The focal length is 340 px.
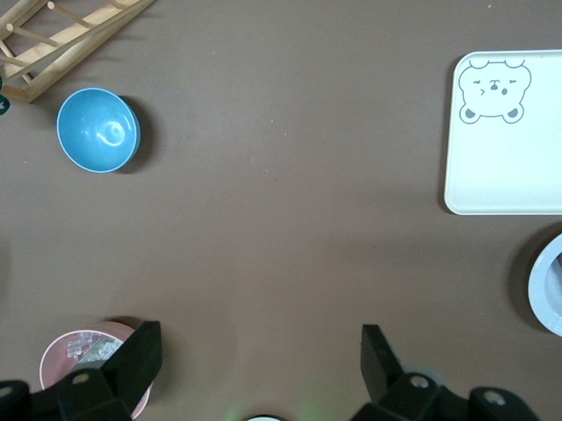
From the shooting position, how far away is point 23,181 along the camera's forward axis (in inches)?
24.70

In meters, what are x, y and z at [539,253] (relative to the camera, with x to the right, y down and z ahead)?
(0.460, 0.070, 0.607)

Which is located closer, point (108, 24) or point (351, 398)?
point (108, 24)

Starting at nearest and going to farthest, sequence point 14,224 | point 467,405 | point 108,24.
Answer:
point 467,405, point 108,24, point 14,224

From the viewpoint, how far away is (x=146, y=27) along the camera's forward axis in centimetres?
56.8

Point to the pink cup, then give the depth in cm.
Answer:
(75, 354), 63.5 cm

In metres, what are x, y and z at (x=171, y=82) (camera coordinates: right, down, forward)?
(-0.193, -0.226, 0.583)

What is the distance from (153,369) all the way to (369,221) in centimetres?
51.4

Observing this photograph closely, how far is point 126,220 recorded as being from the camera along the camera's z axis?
24.87 inches

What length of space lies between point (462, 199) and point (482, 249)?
102mm

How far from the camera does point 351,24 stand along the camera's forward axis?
552mm

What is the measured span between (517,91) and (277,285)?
1.726 feet

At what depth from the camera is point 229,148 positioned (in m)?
0.598

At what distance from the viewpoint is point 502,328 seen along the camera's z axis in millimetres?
635

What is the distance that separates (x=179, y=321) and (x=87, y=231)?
0.802ft

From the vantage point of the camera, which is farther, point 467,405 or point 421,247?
point 421,247

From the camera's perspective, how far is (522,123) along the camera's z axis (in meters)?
0.564

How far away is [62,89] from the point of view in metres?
0.593
